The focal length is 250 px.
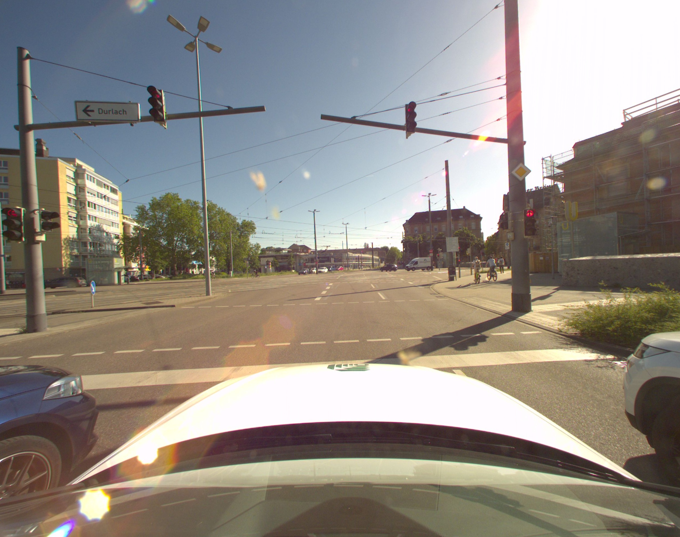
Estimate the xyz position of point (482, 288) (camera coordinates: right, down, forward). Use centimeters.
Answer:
(792, 120, 1468)

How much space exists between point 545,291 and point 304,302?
10800 millimetres

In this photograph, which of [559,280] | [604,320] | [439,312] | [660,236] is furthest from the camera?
[660,236]

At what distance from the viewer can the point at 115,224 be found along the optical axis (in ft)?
197

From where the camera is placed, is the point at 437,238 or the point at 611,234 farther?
the point at 437,238

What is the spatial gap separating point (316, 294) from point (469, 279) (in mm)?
13633

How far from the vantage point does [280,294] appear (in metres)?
15.3

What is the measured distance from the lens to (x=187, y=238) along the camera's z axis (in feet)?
191

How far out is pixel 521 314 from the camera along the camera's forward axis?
24.5 ft

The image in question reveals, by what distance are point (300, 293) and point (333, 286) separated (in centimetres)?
453

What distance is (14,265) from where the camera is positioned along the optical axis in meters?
44.1

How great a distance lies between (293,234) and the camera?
2878 centimetres

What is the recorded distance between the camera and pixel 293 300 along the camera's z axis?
40.8ft

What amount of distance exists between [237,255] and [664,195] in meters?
77.1

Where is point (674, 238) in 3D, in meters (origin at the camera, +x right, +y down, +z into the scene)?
(25.04, -2.14, 19.33)

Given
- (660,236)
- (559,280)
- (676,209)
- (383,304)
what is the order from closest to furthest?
(383,304) → (559,280) → (676,209) → (660,236)

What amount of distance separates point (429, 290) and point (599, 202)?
72.2 ft

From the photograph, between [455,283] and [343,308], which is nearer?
[343,308]

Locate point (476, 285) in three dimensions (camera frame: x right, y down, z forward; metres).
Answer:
(8.39, 1.16, 16.22)

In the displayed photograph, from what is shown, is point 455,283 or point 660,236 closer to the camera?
point 455,283

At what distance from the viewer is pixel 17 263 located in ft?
145

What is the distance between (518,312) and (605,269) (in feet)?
25.9

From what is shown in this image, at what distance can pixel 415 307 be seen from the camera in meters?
9.45
